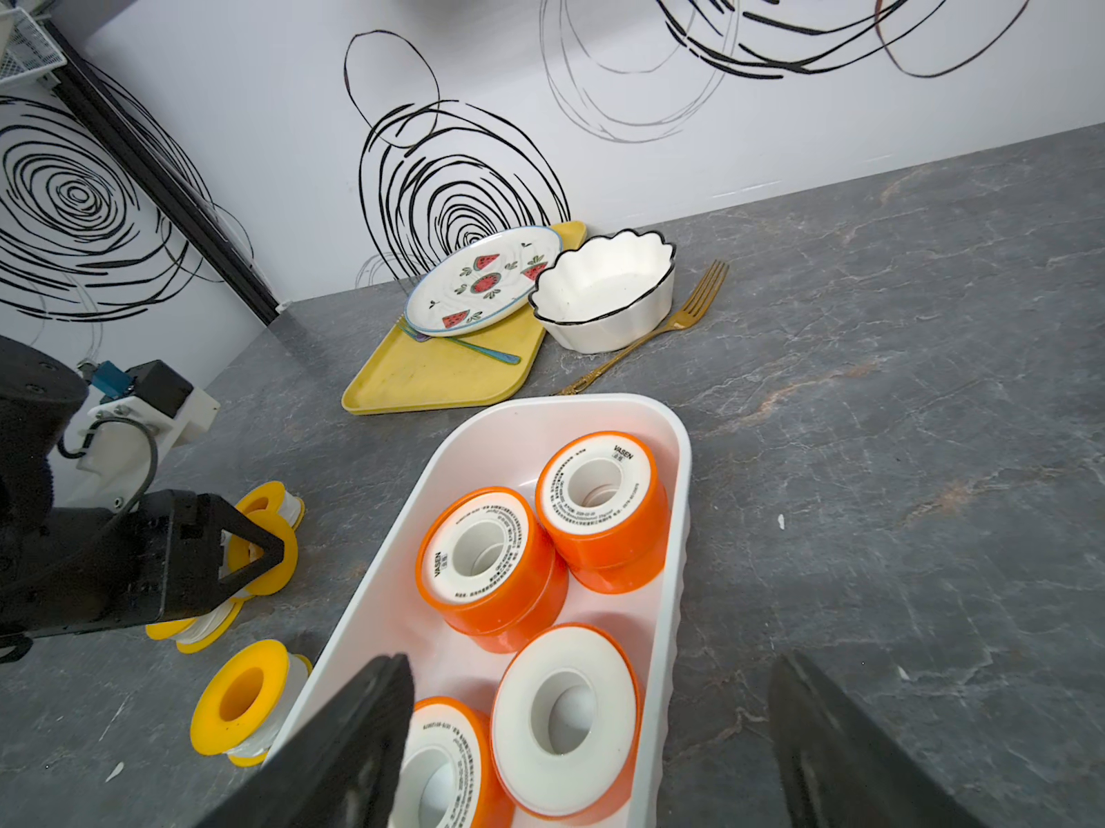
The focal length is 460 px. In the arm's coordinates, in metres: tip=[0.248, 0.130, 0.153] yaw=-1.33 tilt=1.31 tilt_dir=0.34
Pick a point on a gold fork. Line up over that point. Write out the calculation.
Gold fork: at (682, 320)
Spot straight below the gripper: (714, 814)
Gap right in the image ≈ 0.035 m (measured in the arm's xy plane; from this camera angle, the point appears left of the landing spot)
Gap up in the image ≈ 0.318 m
Image right, in the arm's axes = (cos(yaw), sin(yaw)) = (cos(-1.33), sin(-1.33)) = (0.238, -0.971)
Image up, in the arm's axes = (-sin(yaw), cos(yaw)) = (0.971, 0.238)
Move = gap right * image right + gap up * image up = 0.035 * (0.238, -0.971) + 0.318 * (0.971, 0.238) = (0.317, 0.042) m
New position = tip + move = (0.248, 0.130) + (0.317, 0.042) = (0.565, 0.172) m
Distance to move = sqrt(0.317^2 + 0.042^2) = 0.320 m
Already lined up (within 0.02 m)? 0.320 >= 0.02, so no
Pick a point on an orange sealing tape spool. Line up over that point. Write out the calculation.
Orange sealing tape spool: at (604, 510)
Spot straight below the gripper: (714, 814)
Gap right in the image ≈ -0.025 m
Gap up in the image ≈ 0.108 m
Image right, in the arm's axes = (cos(yaw), sin(yaw)) = (cos(-1.33), sin(-1.33)) = (0.238, -0.971)
Image up, in the arm's axes = (-sin(yaw), cos(yaw)) = (0.971, 0.238)
Move = gap right * image right + gap up * image up = -0.025 * (0.238, -0.971) + 0.108 * (0.971, 0.238) = (0.099, 0.050) m
New position = tip + move = (0.248, 0.130) + (0.099, 0.050) = (0.347, 0.180) m
Distance to move = sqrt(0.099^2 + 0.050^2) = 0.111 m
Already lined up (within 0.02 m)? 0.111 >= 0.02, so no
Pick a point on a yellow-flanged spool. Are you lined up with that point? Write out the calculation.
Yellow-flanged spool: at (245, 702)
Spot straight below the gripper: (714, 814)
Gap right in the image ≈ -0.269 m
Gap up in the image ≈ 0.060 m
Image right, in the arm's axes = (cos(yaw), sin(yaw)) = (cos(-1.33), sin(-1.33)) = (0.238, -0.971)
Image up, in the arm's axes = (-sin(yaw), cos(yaw)) = (0.971, 0.238)
Move = gap right * image right + gap up * image up = -0.269 * (0.238, -0.971) + 0.060 * (0.971, 0.238) = (-0.006, 0.275) m
New position = tip + move = (0.248, 0.130) + (-0.006, 0.275) = (0.242, 0.405) m
Distance to move = sqrt((-0.006)^2 + 0.275^2) = 0.275 m
Lined up (within 0.02 m)? 0.275 >= 0.02, so no
